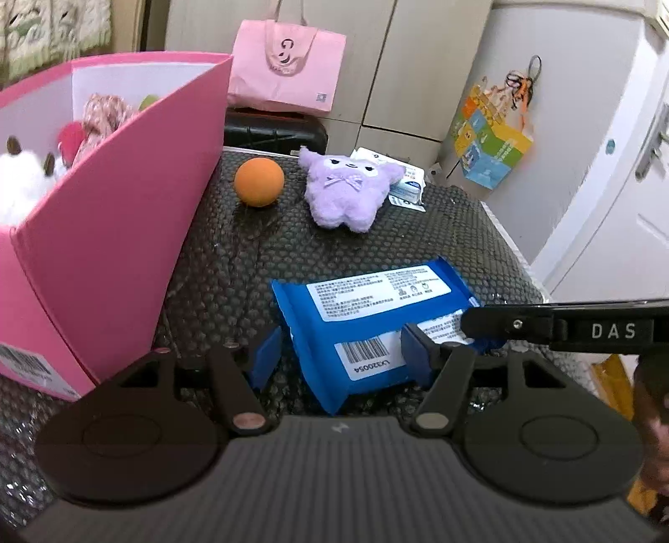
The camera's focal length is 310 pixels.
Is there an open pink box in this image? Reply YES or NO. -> YES
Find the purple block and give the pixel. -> This photo doesn't show any purple block.
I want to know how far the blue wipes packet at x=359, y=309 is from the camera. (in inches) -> Around 6.9 in.
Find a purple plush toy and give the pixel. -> x=343, y=192
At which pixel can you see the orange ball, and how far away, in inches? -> x=259, y=181, 9.2 in
